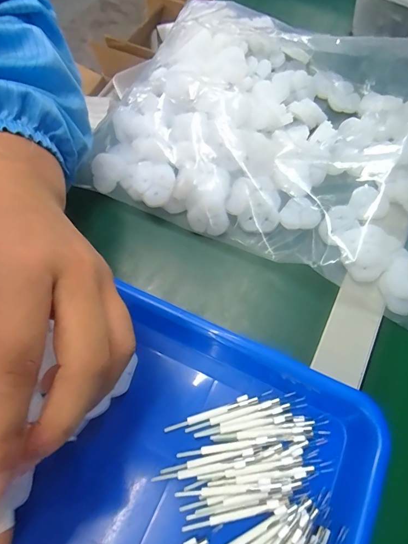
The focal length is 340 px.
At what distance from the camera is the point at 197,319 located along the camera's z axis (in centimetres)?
25.9

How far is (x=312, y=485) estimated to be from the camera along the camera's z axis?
0.747ft

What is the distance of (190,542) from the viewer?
220 mm

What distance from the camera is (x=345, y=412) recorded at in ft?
0.78

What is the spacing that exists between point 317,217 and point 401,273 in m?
0.09

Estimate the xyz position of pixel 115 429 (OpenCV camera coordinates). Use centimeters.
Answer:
(-6.1, 11.1, 25.0)

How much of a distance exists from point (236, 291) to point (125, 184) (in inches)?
5.83

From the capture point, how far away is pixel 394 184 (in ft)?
1.05

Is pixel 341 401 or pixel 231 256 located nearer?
pixel 341 401

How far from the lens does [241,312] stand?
329mm

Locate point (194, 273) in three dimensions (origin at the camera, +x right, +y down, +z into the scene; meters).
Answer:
(-0.008, 0.001, 0.334)

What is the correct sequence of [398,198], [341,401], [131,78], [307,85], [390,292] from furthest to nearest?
[131,78] > [307,85] > [398,198] > [390,292] > [341,401]

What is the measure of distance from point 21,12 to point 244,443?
1.200 ft

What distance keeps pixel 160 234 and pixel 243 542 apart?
243mm

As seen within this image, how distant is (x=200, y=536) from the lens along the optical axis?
0.22 meters

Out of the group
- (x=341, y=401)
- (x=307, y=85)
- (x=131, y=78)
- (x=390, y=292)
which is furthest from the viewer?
(x=131, y=78)

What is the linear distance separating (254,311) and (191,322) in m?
0.09

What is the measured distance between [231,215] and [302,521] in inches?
9.22

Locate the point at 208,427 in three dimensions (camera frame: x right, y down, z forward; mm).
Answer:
(4, 111, 248)

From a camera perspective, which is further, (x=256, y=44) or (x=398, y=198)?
(x=256, y=44)

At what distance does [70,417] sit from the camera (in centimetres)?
15.4

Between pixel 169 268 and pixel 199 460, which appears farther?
pixel 169 268

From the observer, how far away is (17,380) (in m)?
0.14
